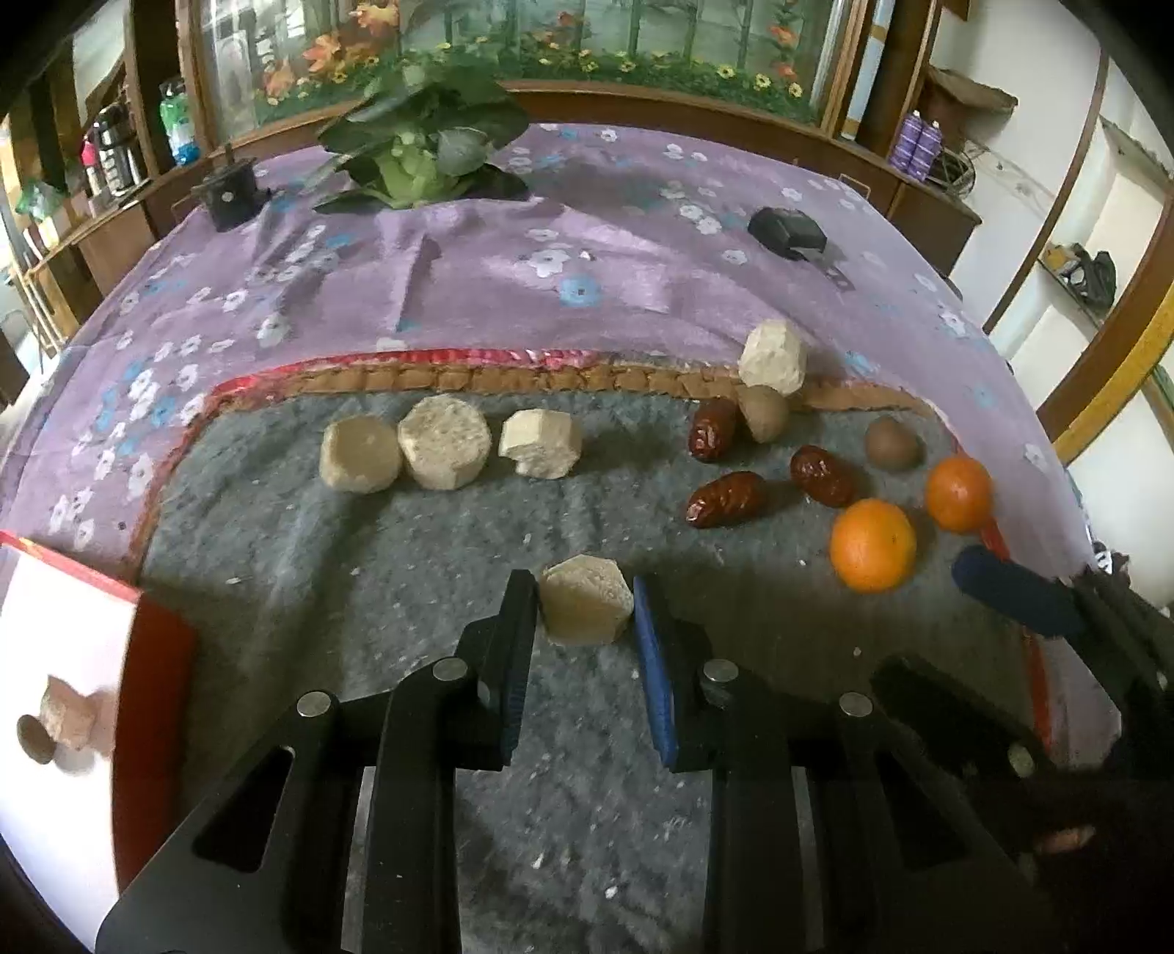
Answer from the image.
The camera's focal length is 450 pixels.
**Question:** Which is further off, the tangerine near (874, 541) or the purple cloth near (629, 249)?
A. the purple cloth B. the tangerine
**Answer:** A

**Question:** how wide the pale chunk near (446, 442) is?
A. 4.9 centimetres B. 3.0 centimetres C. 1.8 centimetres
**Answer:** B

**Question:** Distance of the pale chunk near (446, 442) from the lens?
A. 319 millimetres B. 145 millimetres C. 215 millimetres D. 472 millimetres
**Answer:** B

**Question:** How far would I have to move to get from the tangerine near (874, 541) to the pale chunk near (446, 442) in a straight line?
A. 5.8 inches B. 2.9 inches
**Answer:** A

